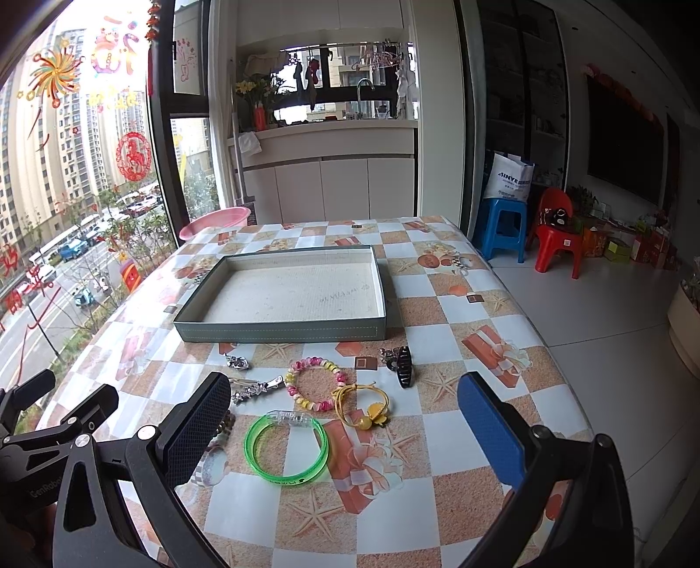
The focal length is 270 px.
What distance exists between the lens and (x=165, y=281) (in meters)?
0.48

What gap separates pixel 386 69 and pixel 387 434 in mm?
2279

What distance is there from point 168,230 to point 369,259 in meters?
1.25

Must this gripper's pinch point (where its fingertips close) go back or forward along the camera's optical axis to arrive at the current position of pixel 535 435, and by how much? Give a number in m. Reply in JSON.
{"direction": "back", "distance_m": 0.071}

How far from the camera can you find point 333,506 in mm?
168

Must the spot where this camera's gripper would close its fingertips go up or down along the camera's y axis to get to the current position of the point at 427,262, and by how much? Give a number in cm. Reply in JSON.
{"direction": "up", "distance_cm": 10.3}

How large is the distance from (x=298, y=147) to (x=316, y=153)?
117 mm

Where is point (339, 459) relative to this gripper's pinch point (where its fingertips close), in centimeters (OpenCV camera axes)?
(-0.4, 10.4, 7.5)

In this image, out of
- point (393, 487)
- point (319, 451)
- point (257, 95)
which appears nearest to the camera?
point (393, 487)

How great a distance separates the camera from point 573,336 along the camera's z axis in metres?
1.00

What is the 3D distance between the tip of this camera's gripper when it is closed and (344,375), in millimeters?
165

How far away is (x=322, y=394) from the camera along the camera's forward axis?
26.7 centimetres

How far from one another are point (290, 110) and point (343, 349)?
2051mm

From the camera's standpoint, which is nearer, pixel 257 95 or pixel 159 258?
pixel 159 258

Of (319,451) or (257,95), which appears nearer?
(319,451)

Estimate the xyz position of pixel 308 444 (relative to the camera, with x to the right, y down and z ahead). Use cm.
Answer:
(-3.1, 13.3, 21.8)

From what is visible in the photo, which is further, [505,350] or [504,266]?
[504,266]

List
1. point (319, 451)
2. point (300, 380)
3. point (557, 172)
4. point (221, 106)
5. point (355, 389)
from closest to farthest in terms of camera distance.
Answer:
1. point (319, 451)
2. point (355, 389)
3. point (300, 380)
4. point (221, 106)
5. point (557, 172)

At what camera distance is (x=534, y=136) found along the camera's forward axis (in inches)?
53.19

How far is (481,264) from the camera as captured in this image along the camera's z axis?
455mm

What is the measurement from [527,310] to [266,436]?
1.44 meters

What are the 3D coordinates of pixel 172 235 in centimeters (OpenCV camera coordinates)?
(-93.6, -34.9, 123.7)

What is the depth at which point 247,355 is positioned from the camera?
1.044 feet

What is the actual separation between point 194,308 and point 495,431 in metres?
0.42

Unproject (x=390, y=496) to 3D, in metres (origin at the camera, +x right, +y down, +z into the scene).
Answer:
(0.038, 0.160, 0.172)

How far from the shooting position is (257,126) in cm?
140.2

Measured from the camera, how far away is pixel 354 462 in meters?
0.20
